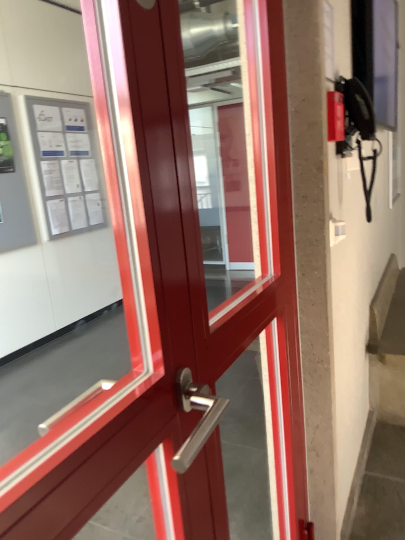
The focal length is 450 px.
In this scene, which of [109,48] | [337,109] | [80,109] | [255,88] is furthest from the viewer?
[80,109]

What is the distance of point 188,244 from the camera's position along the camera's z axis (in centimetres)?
68

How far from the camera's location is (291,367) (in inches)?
48.6

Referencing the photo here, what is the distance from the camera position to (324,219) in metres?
1.25

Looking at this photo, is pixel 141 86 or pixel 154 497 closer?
pixel 141 86

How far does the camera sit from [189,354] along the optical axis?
70 cm

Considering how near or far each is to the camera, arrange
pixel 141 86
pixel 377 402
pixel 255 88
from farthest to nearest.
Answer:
pixel 377 402, pixel 255 88, pixel 141 86

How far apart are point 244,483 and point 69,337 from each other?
2.55 metres

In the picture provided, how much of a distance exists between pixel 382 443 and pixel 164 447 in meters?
1.85

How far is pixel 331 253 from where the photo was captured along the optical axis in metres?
1.49

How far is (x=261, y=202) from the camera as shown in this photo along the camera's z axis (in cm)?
112

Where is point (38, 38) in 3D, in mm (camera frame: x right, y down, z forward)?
(-1399, -1949, 3781)

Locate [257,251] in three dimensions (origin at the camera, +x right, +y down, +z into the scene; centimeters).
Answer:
(14, -4, 115)

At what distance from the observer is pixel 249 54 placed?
1.06 meters

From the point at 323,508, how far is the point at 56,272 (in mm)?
3200

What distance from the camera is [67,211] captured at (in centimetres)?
411

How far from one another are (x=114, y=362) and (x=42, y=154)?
1.87 m

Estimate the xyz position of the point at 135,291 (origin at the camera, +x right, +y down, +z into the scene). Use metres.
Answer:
(-0.10, 0.03, 0.65)

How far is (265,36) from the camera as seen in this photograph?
1.03m

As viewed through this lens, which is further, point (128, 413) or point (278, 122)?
point (278, 122)

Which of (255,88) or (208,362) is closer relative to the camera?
(208,362)

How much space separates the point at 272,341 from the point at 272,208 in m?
0.34

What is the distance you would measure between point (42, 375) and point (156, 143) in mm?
3040
